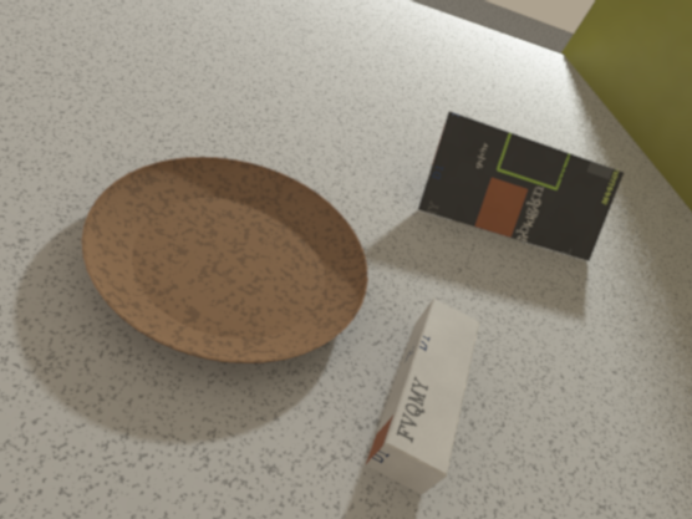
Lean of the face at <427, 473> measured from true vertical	1 degree
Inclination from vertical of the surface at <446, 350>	90 degrees
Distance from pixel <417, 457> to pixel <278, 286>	5 inches
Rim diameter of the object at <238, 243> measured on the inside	6 inches
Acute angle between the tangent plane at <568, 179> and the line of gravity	36 degrees
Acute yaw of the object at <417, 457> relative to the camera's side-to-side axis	69 degrees
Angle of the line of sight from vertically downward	48 degrees
